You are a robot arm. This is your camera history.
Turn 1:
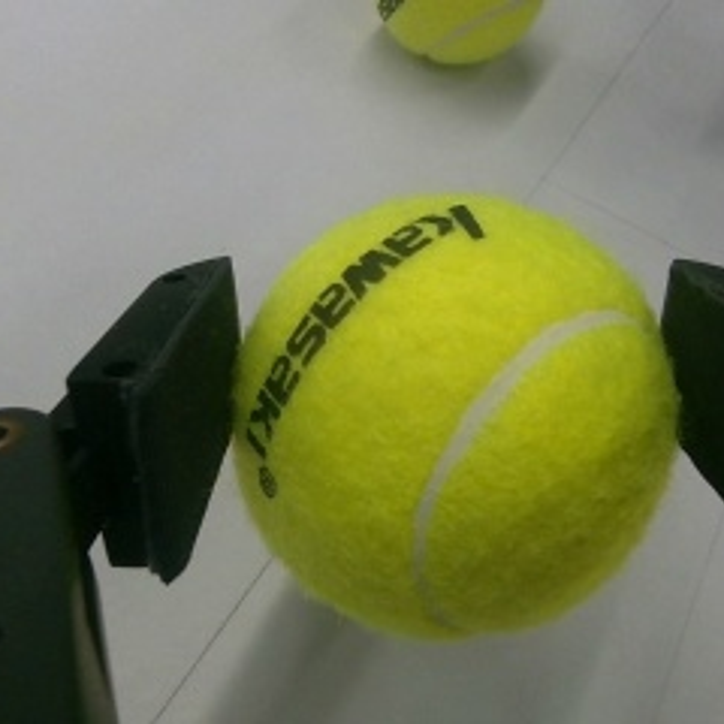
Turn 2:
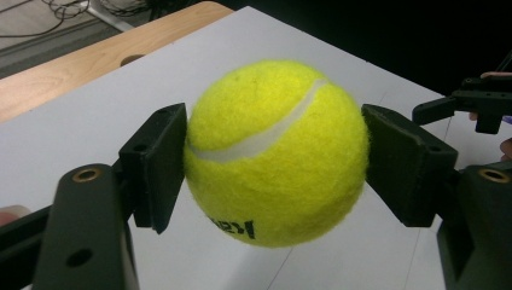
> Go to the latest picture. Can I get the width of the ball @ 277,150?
2.1 inches
